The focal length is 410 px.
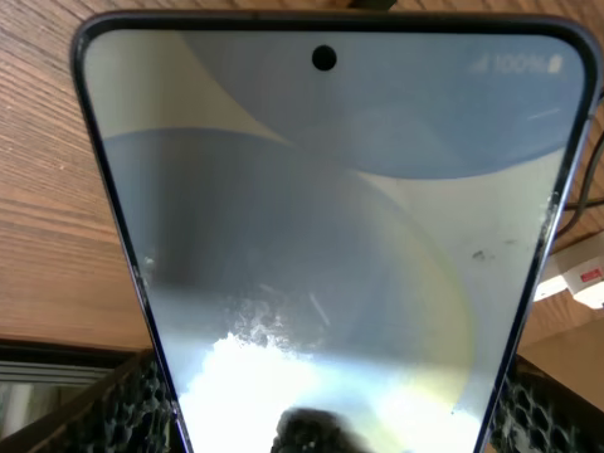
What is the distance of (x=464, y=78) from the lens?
5.4cm

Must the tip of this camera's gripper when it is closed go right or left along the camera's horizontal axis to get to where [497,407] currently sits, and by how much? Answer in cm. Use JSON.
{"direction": "right", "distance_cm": 3.5}

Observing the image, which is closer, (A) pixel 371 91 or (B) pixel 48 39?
(A) pixel 371 91

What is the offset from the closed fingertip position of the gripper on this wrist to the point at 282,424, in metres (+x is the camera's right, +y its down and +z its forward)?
(-0.012, 0.014, 0.004)

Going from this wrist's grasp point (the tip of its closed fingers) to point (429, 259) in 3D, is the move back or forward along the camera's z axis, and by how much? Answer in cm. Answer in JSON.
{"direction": "back", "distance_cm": 2.5}

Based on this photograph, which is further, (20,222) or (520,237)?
(20,222)

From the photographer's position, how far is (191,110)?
0.06 metres

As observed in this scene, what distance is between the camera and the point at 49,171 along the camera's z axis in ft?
0.72

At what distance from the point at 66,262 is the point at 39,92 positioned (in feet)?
0.47

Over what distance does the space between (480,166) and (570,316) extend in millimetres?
727

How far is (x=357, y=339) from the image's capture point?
0.08 meters

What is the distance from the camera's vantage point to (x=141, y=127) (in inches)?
2.55

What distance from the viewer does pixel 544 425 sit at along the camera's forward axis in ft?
0.23

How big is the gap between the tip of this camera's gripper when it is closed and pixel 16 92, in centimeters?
17.7

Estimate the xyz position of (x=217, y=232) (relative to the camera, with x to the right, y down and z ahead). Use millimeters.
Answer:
(-15, 1, 73)

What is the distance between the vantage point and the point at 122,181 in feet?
0.23

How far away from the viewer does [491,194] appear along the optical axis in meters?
0.06

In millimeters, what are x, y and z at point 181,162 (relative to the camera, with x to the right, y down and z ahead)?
(-19, -10, 67)

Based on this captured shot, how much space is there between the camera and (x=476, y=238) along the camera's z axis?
6.6cm

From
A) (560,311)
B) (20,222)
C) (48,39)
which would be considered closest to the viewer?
(48,39)

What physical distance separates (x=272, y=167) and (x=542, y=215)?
4.4 centimetres

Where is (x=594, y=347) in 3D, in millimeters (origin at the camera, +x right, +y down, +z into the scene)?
(522, 217, 681)

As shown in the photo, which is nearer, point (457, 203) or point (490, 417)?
point (457, 203)

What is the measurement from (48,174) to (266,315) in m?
0.19

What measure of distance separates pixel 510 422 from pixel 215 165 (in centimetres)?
7.8

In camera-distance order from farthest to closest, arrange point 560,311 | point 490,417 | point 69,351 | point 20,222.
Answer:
point 560,311 > point 69,351 > point 20,222 > point 490,417
